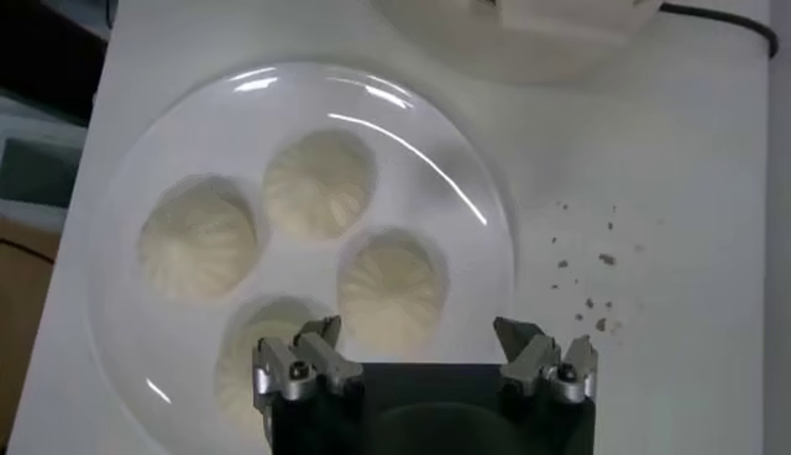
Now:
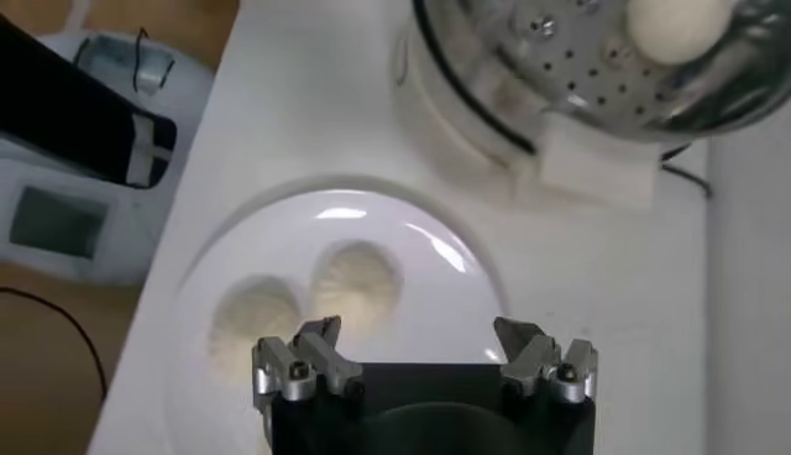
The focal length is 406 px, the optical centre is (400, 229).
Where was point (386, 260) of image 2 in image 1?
[355, 151]
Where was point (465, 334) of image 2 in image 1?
[457, 235]
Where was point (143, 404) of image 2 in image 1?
[82, 331]
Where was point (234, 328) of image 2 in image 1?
[174, 238]
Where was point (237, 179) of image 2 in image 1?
[170, 67]
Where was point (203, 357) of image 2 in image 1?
[142, 274]
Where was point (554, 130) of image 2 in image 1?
out of view
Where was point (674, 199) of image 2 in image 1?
[725, 60]
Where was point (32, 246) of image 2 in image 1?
[24, 201]
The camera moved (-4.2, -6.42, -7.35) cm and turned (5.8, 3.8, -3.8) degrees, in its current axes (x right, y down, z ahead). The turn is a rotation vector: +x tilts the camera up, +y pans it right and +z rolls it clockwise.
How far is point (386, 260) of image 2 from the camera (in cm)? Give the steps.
Same point in image 1: (355, 151)
Lens distortion: small
With the camera's turn undone = (355, 151) rotated by (-5.8, -3.8, 3.8) degrees = (332, 189)
Shift in y = 189 - 260 = -71 px
Pixels from centre = 189 - 229 = -40 px
Depth = (focal length * move down - pixels from centre * move ahead) / shift = (406 * (-6.42) - (-40) * (-7.35)) / (-71) = (-2606.52 - 294) / (-71) = -2900.52 / (-71) = 40.9 cm
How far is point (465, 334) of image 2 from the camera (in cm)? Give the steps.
Same point in image 1: (457, 235)
Lens distortion: small
With the camera's turn undone = (457, 235) rotated by (-5.8, -3.8, 3.8) degrees = (428, 279)
Shift in y = 279 - 334 = -55 px
Pixels from centre = 279 - 229 = 50 px
Depth = (focal length * move down - pixels from centre * move ahead) / shift = (406 * (-6.42) - 50 * (-7.35)) / (-55) = (-2606.52 - (-367.5)) / (-55) = -2239.02 / (-55) = 40.7 cm
